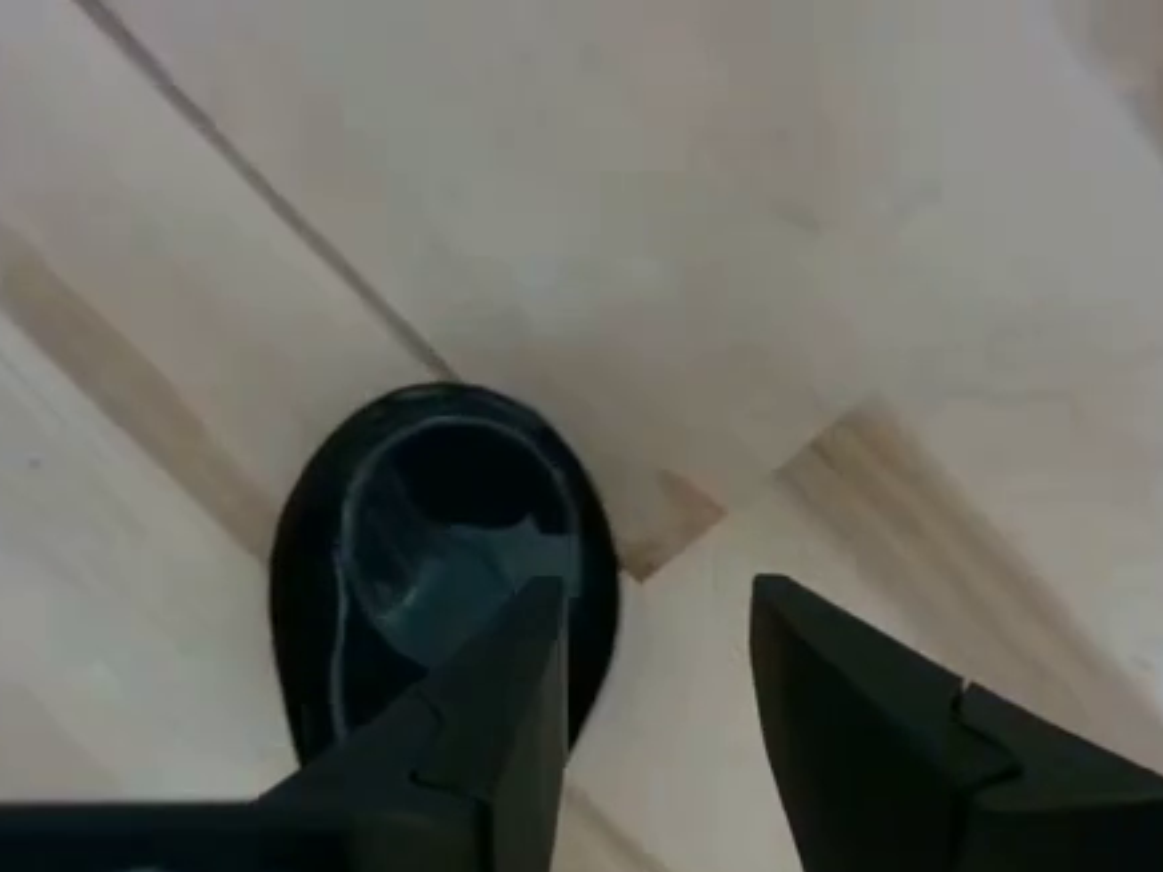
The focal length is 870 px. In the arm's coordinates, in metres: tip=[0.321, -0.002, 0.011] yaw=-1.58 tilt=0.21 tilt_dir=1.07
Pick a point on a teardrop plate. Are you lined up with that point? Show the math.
Teardrop plate: pixel (446, 574)
Spot straight below the gripper: (692, 567)
Offset right in the image ~ -0.035 m
Offset up in the image ~ 0.000 m
Image right, in the arm's axes = (cos(yaw), sin(yaw)) = (cos(-1.58), sin(-1.58)) = (-0.009, -1.000)
Image up, in the arm's axes = (-sin(yaw), cos(yaw)) = (1.000, -0.009)
Move = offset right * image right + offset up * image up = -0.035 * (-0.009, -1.000) + 0.000 * (1.000, -0.009) = (0.000, 0.035) m
Target = tip + move = (0.321, -0.002) + (0.000, 0.035) = (0.321, 0.033) m
Distance to move = sqrt(0.000**2 + 0.035**2) = 0.035 m
Lined up (within 0.02 m)? 0.035 >= 0.02, so no
